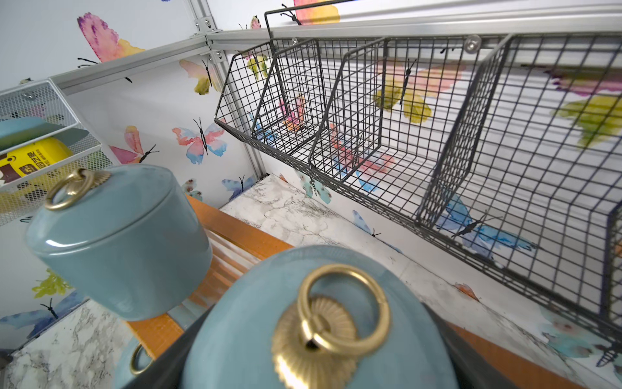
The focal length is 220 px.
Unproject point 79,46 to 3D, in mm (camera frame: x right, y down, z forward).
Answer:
(-444, -260, 412)

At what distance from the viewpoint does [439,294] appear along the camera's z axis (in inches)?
16.11

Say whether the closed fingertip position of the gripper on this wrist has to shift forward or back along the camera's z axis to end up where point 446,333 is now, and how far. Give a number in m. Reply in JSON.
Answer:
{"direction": "back", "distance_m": 0.020}

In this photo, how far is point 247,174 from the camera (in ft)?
2.545

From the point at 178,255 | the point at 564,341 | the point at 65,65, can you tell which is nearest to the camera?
the point at 178,255

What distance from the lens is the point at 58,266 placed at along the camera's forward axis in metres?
0.114

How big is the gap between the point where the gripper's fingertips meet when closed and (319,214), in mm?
498

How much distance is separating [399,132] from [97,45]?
593mm

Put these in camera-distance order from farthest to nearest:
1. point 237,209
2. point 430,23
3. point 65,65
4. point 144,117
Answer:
point 237,209
point 144,117
point 65,65
point 430,23

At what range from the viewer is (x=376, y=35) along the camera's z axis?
0.249 m

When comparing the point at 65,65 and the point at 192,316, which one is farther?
the point at 65,65

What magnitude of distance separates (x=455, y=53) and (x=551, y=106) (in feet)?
0.317

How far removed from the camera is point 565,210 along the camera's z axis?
0.230 meters

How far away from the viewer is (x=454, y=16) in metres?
0.207

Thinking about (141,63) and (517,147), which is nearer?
(517,147)

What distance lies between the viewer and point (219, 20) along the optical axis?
49.6 centimetres

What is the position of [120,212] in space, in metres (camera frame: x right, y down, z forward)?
(-0.104, 0.010, 0.117)

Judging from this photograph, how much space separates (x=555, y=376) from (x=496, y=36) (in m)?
0.222

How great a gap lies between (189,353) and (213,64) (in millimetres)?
660

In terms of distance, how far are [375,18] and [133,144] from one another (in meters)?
0.586

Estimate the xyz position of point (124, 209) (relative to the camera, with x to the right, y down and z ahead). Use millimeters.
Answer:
(-103, 8, 119)

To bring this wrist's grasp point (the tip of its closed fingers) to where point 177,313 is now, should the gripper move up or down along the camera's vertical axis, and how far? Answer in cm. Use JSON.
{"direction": "down", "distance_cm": 3.1}

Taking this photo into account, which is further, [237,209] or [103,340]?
[237,209]

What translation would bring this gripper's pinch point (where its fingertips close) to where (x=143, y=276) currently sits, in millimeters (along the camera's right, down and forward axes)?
(-103, -4, 37)

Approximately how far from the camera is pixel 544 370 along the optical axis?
106 millimetres

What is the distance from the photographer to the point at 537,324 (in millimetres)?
332

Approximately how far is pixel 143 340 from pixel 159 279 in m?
0.042
